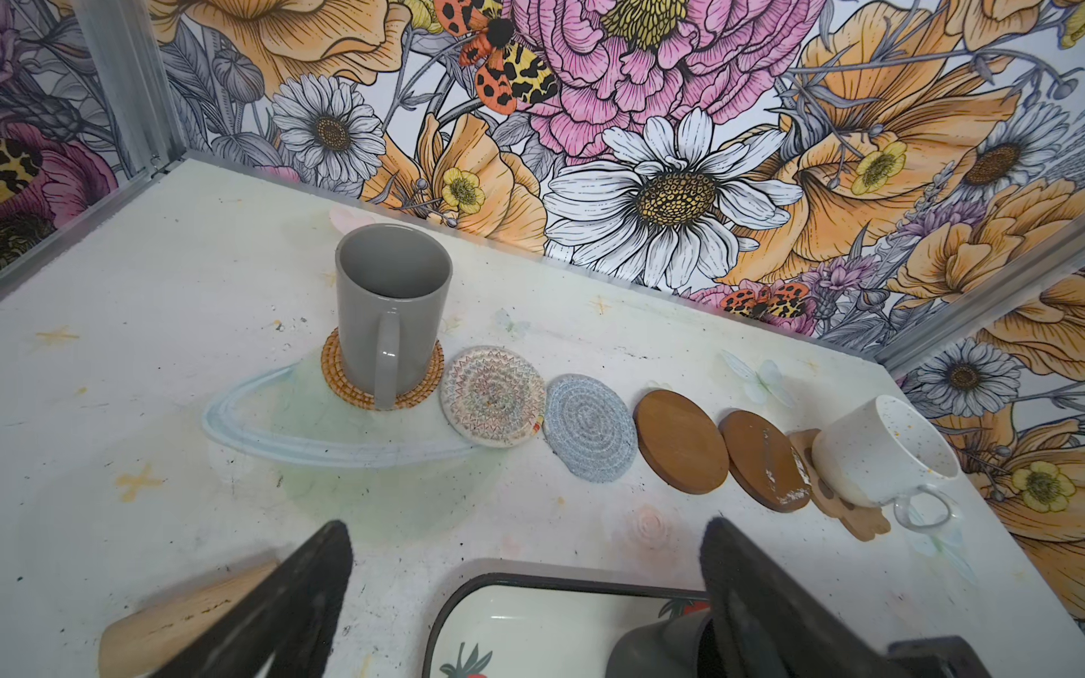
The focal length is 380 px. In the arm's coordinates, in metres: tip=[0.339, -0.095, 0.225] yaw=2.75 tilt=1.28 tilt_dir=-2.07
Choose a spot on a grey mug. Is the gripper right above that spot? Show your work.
Grey mug: pixel (393, 264)
Spot straight below the gripper: (412, 666)
Offset right in the picture ≈ -0.074 m
Offset up in the picture ≈ 0.228 m
Picture right, in the arm's axes = (cos(yaw), sin(yaw)) = (cos(2.75), sin(2.75)) = (-0.924, 0.382)
Picture up, in the arm's axes = (-sin(yaw), cos(yaw)) = (-0.382, -0.924)
Move = offset right * picture right + offset up * picture up = -0.074 * (-0.924, 0.382) + 0.228 * (-0.382, -0.924) = (-0.019, -0.239) m
Target = tip + move = (0.339, -0.095) + (-0.019, -0.239) = (0.320, -0.334) m
Length of the move = sqrt((-0.019)^2 + (-0.239)^2) = 0.240 m
Lined up (within 0.02 m)? 0.240 >= 0.02, so no
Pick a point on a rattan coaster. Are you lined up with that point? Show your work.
Rattan coaster: pixel (344, 389)
Spot straight below the gripper: (412, 666)
Offset right in the picture ≈ -0.092 m
Offset up in the picture ≈ 0.167 m
Picture right, in the arm's axes = (cos(yaw), sin(yaw)) = (cos(2.75), sin(2.75)) = (-0.924, 0.382)
Picture up, in the arm's axes = (-sin(yaw), cos(yaw)) = (-0.382, -0.924)
Move = offset right * picture right + offset up * picture up = -0.092 * (-0.924, 0.382) + 0.167 * (-0.382, -0.924) = (0.021, -0.189) m
Target = tip + move = (0.339, -0.095) + (0.021, -0.189) = (0.360, -0.284) m
Length of the move = sqrt(0.021^2 + (-0.189)^2) = 0.190 m
Lined up (within 0.02 m)? 0.190 >= 0.02, so no
